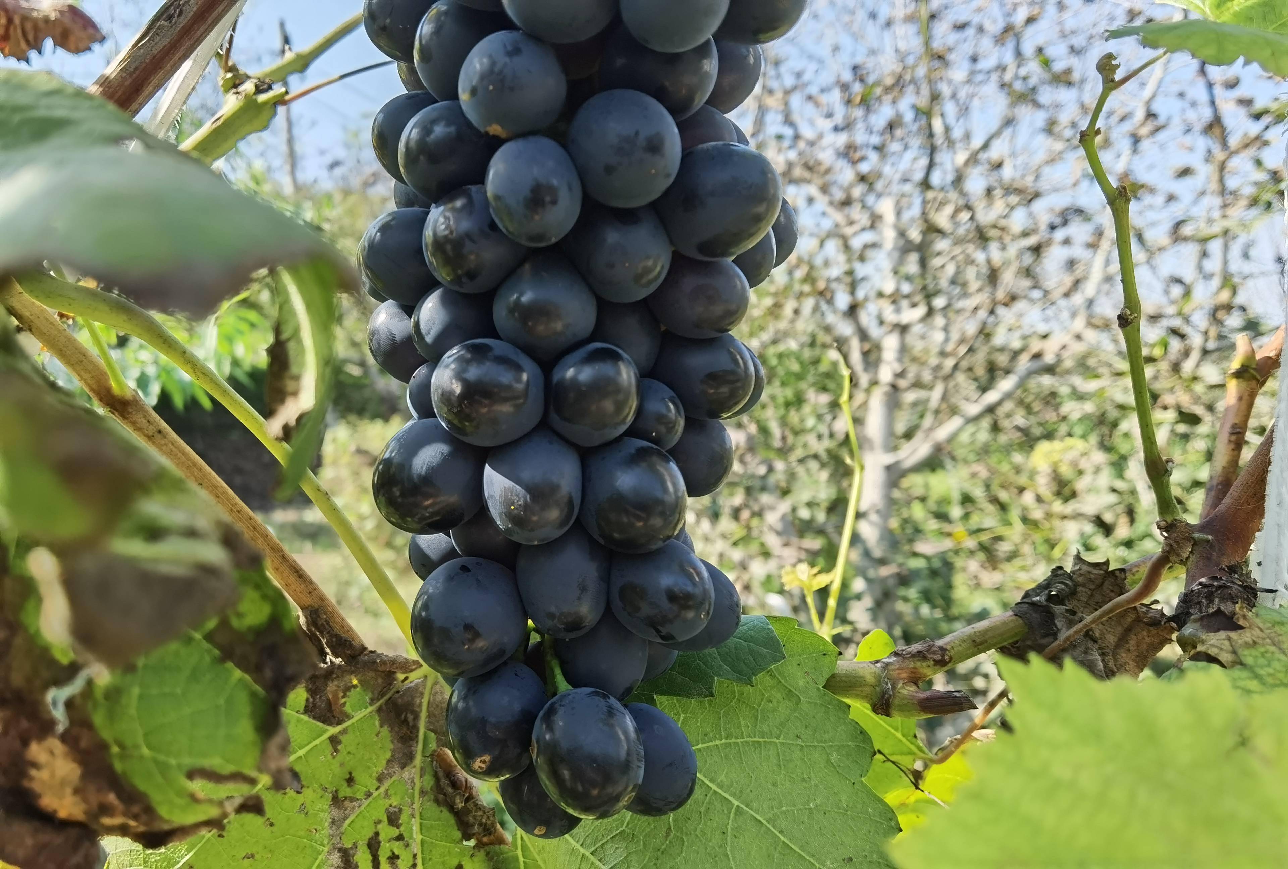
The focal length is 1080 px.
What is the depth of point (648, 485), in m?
0.196
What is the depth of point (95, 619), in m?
0.152
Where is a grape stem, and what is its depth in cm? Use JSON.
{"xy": [227, 398], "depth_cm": 24.2}
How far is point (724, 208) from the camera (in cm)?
19.7
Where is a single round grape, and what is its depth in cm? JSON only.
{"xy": [587, 753], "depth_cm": 18.5}
